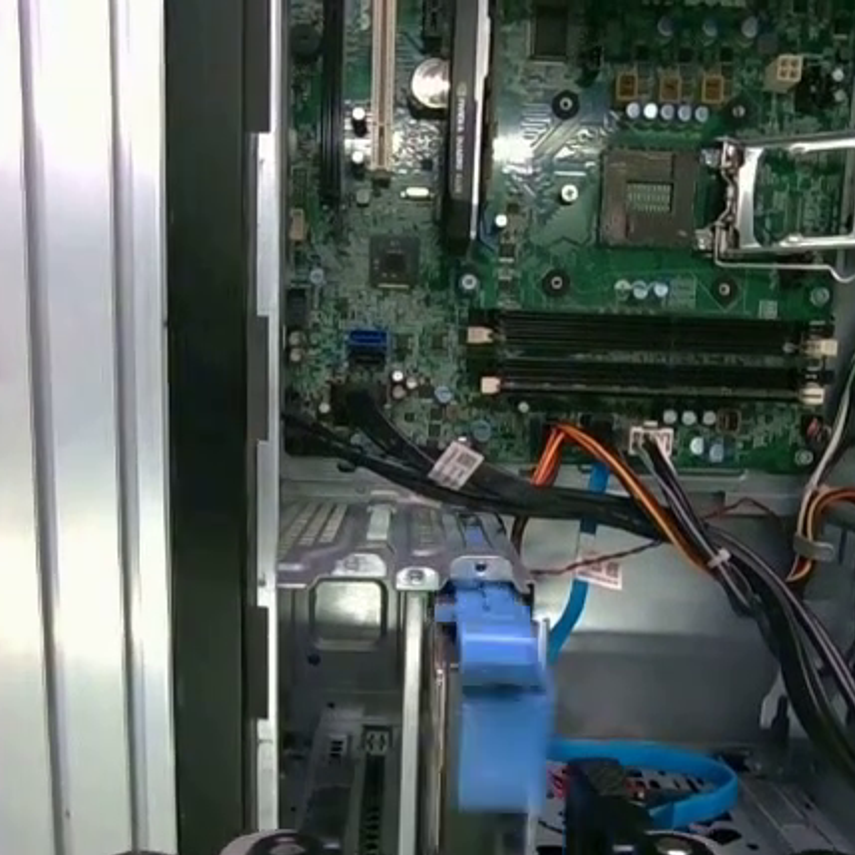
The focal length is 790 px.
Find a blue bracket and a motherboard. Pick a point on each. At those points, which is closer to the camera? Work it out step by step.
Blue bracket: pixel (509, 698), depth ≈ 17.9 cm
Motherboard: pixel (509, 190), depth ≈ 34.2 cm
Depths: 17.9 < 34.2
Closer: blue bracket
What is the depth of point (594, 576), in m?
0.321
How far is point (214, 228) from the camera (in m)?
0.192
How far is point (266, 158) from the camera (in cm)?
19.6
